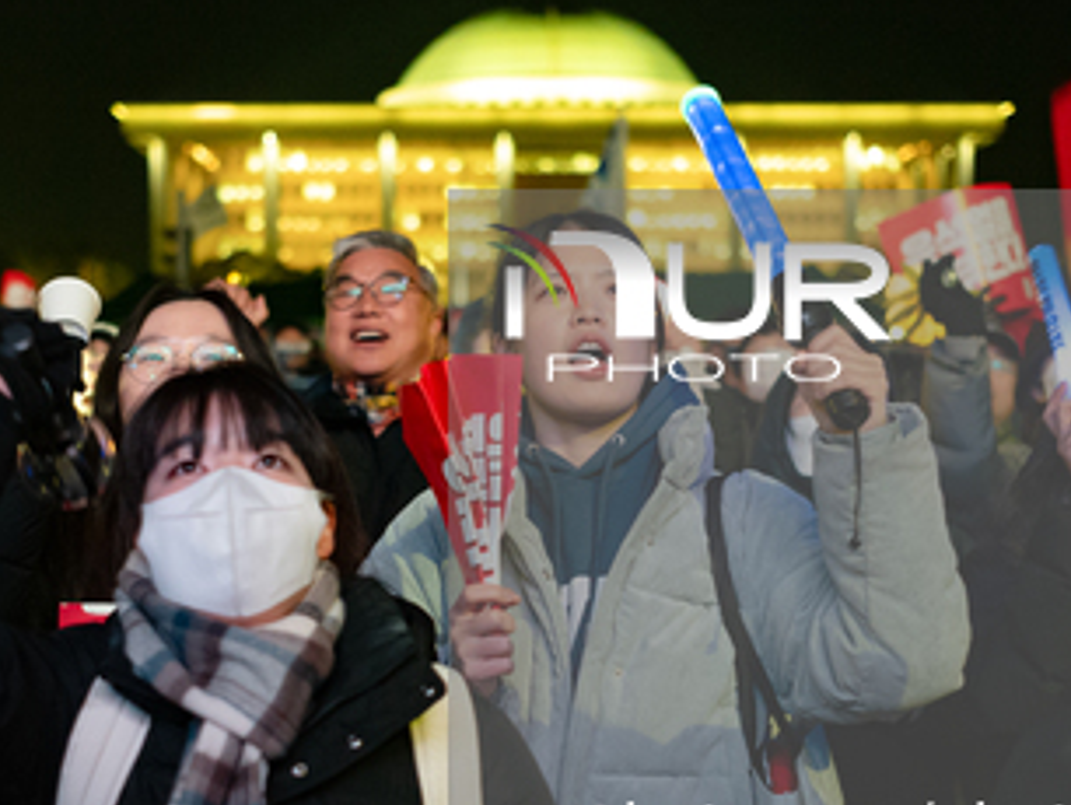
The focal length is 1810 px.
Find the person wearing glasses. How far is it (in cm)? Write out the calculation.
Pixel: (376, 365)
Edges: (372, 533), (379, 232)
Size in the image = √((379 − 372)² + (533 − 232)²) = 301 px
Actual size ≈ 49.5 cm
Depth = focal length × actual size / size in the image = 1810 × 49.5 / 301 = 297.7 cm
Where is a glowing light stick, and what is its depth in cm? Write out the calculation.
Pixel: (757, 218)
Edges: (691, 89), (859, 425)
Size in the image = √((859 − 691)² + (425 − 89)²) = 376 px
Actual size ≈ 44.7 cm
Depth = focal length × actual size / size in the image = 1810 × 44.7 / 376 = 215.2 cm
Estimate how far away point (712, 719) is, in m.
2.073
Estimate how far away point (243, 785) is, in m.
1.640
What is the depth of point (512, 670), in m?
2.110
